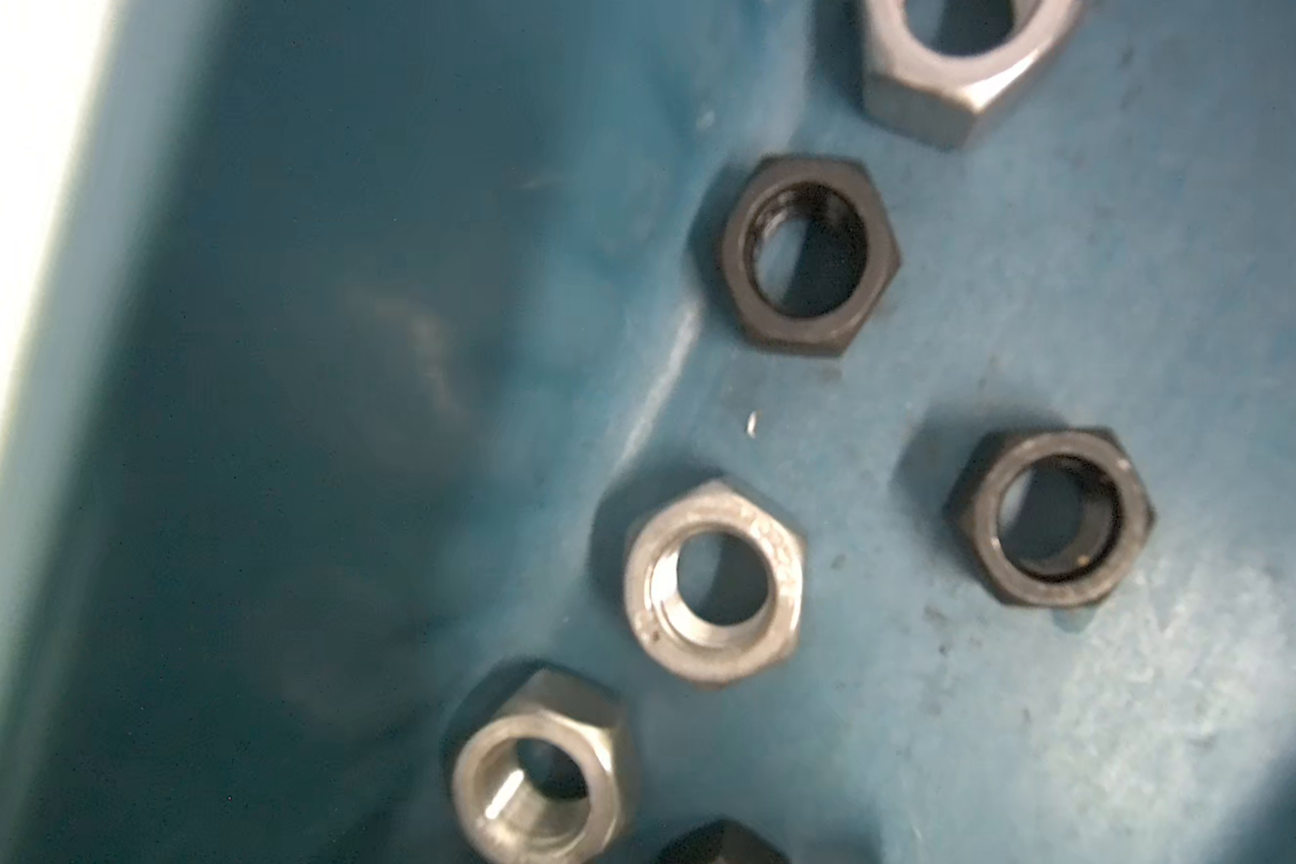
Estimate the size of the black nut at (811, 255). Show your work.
Real size ≈ 2.2 cm
Opposite edges: (720, 250), (900, 261)
Size in pixels = √((900 − 720)² + (261 − 250)²) = 180 px
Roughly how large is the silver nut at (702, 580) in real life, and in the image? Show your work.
Real size ≈ 2.5 cm
Opposite edges: (637, 534), (795, 646)
Size in pixels = √((795 − 637)² + (646 − 534)²) = 194 px
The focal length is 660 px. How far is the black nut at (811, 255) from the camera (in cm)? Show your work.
Distance from the camera = focal length × real size / size in pixels = 660 × 2.2 / 180 = 8.1 cm
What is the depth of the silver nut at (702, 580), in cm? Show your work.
Distance from the camera = focal length × real size / size in pixels = 660 × 2.5 / 194 = 8.5 cm
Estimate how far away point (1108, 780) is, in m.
0.09
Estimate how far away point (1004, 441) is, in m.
0.08
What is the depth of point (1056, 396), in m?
0.09
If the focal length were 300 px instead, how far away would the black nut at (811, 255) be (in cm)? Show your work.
Distance from the camera = focal length × real size / size in pixels = 300 × 2.2 / 180 = 3.7 cm
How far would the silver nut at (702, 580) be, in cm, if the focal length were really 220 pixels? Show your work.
Distance from the camera = focal length × real size / size in pixels = 220 × 2.5 / 194 = 2.8 cm
